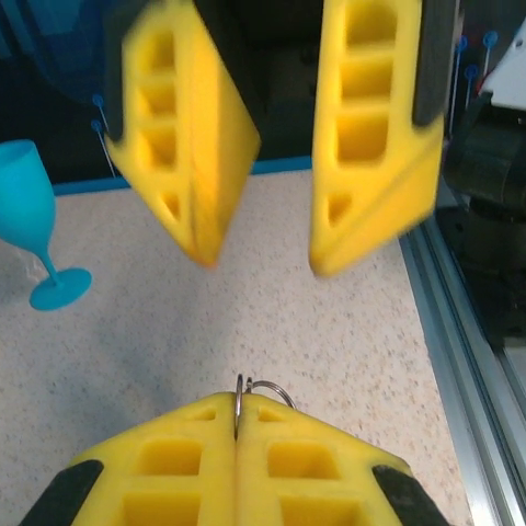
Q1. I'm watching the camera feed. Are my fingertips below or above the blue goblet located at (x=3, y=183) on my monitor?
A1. Below

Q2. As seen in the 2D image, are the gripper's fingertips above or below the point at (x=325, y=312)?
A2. Below

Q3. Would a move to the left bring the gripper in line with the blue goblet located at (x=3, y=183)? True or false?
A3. True

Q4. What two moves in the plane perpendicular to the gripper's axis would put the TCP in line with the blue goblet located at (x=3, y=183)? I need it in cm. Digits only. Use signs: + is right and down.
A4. -21.3, 3.8

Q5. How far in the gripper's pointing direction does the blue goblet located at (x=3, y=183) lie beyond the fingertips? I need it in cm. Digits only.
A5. 30.4

